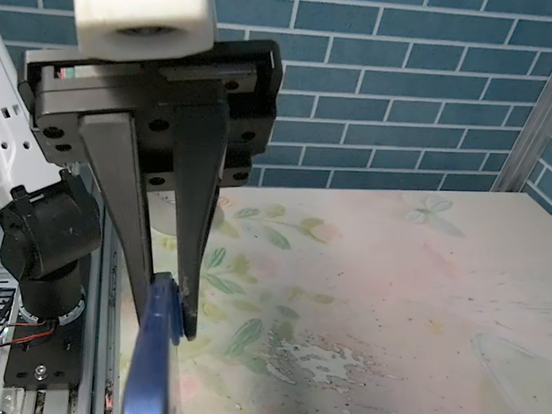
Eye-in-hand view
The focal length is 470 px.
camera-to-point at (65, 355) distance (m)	0.436
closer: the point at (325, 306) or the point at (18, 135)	point at (18, 135)
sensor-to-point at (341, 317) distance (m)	0.578
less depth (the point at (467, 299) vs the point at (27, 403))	point at (27, 403)
